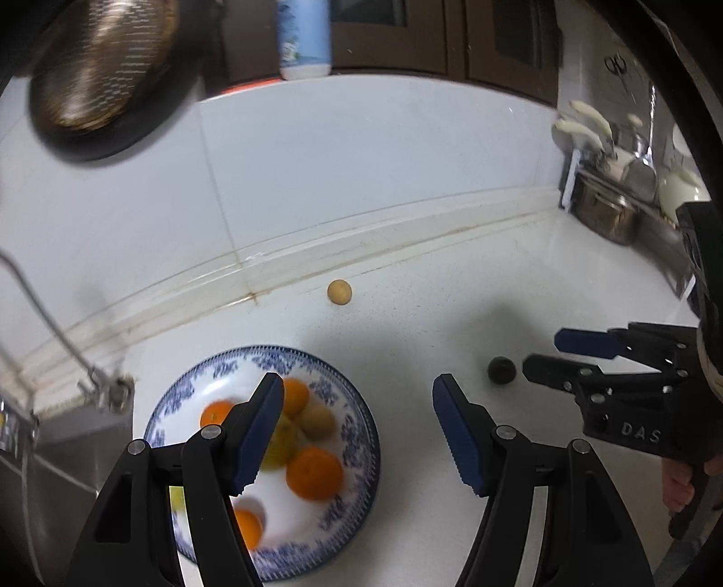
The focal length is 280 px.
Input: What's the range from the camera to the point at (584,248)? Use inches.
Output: Around 15.8 inches
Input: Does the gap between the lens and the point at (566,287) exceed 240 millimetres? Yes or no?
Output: Yes
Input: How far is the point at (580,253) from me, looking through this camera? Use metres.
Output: Around 0.390 metres
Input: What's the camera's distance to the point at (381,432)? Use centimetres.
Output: Around 20.9 centimetres
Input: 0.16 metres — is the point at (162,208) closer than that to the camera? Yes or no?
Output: No
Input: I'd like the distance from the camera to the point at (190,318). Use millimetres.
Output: Around 312 millimetres
